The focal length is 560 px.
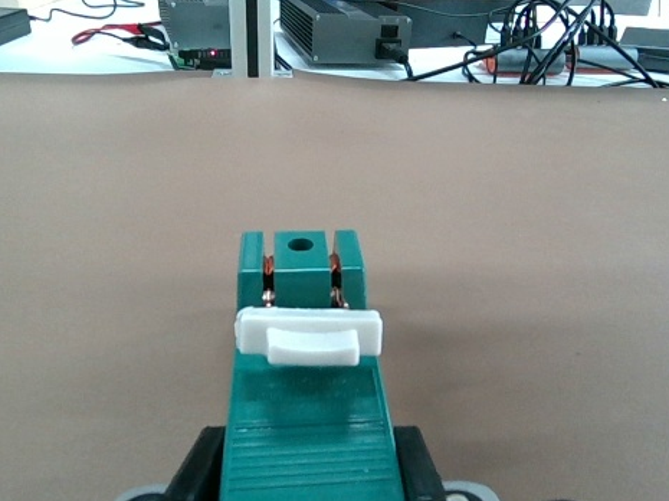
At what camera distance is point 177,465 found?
16.4 centimetres

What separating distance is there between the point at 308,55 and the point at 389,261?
0.44 meters

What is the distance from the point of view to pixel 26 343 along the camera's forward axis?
207mm

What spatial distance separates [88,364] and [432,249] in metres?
0.16

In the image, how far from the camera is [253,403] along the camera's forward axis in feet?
0.48

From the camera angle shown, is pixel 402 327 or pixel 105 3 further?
pixel 105 3

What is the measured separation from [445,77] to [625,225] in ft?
1.24

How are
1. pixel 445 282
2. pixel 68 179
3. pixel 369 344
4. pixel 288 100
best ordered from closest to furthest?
pixel 369 344, pixel 445 282, pixel 68 179, pixel 288 100

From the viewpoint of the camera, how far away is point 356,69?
2.098 ft

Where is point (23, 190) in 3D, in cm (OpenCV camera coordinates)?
(-17.5, -3.4, 31.7)

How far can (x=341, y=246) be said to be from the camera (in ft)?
0.61

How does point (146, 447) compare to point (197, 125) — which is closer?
point (146, 447)

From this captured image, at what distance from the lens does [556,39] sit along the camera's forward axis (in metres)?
0.66

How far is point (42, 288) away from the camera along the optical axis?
237 millimetres

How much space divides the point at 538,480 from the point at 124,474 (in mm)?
121

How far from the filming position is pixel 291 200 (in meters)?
0.32

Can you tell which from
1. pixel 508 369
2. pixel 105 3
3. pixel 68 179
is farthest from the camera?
pixel 105 3

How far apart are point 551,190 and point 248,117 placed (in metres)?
0.24

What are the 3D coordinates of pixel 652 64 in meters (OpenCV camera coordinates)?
(0.427, -0.250, 0.730)

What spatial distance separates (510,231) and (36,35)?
2.222ft

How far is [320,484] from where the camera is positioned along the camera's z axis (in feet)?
0.41

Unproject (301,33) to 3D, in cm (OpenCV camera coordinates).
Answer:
(-4.0, -26.3, 67.3)

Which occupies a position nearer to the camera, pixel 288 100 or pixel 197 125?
pixel 197 125
